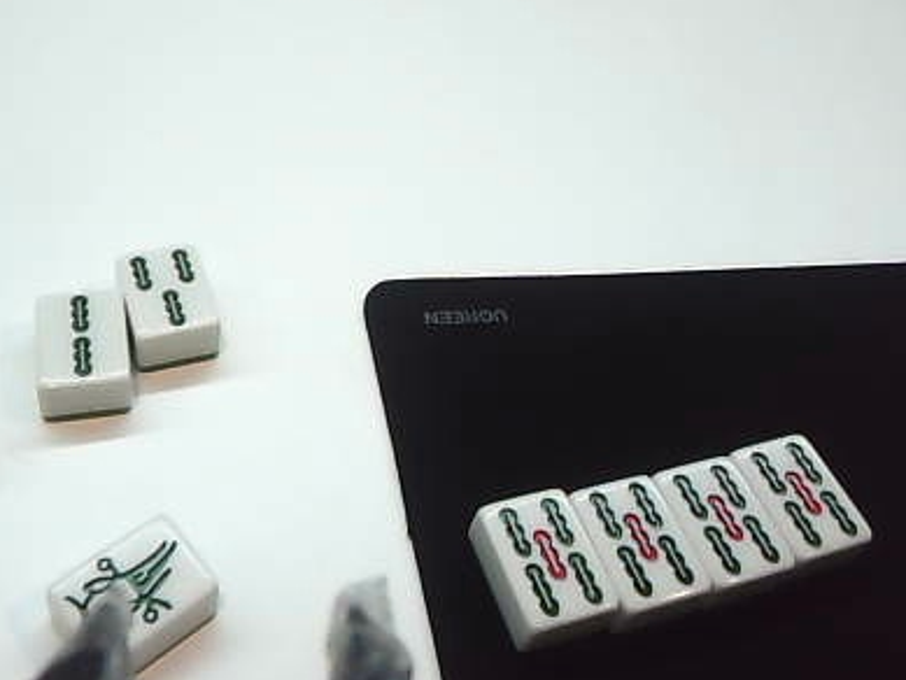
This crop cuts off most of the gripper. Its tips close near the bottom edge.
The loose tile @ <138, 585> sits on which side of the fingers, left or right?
Compared with the jaws, the loose tile @ <138, 585> is off to the left.

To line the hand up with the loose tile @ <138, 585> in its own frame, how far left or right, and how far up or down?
To line the gripper up with the loose tile @ <138, 585> in its own frame, it should move 2.1 inches to the left and 7.0 inches down.

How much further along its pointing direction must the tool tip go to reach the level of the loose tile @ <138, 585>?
In the gripper's forward direction, the gap from the tips to the loose tile @ <138, 585> measures 6.6 inches.

